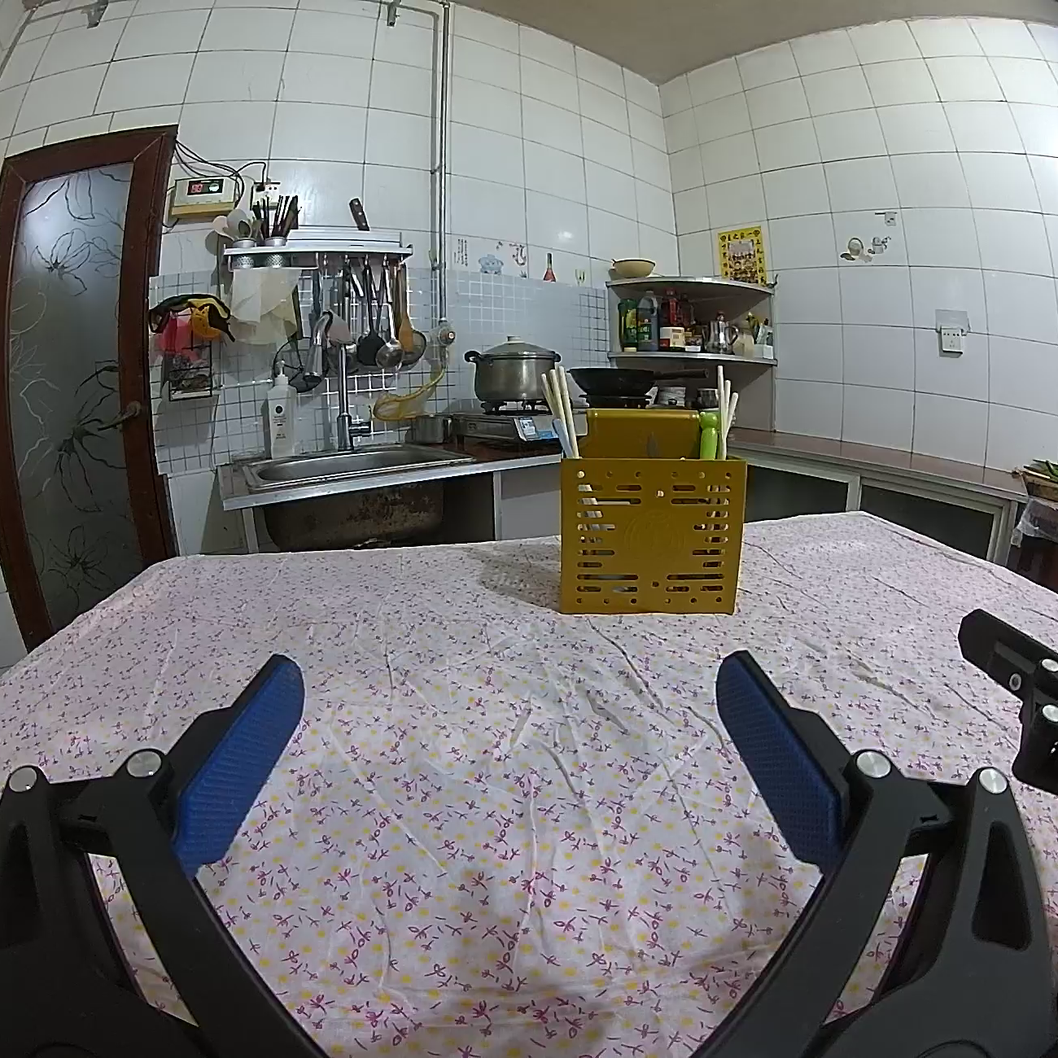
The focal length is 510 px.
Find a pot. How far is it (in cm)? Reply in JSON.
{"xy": [512, 370], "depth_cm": 138.1}
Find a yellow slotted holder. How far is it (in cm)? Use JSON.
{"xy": [652, 534], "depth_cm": 39.0}
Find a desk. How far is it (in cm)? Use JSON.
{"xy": [426, 692], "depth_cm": 30.4}
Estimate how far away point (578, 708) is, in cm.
28.4
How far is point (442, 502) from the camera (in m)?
1.219
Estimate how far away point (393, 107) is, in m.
1.312
